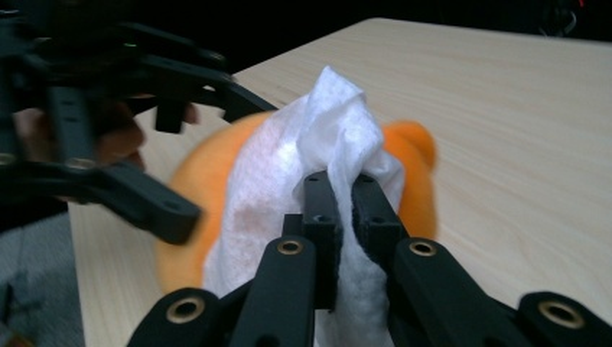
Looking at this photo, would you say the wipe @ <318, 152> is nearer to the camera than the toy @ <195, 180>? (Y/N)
Y.
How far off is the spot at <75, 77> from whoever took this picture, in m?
0.143
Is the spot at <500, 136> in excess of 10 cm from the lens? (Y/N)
Y.
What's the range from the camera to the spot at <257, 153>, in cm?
10.8
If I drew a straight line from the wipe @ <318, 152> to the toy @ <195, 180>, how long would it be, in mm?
54
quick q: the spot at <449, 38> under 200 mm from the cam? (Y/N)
N.
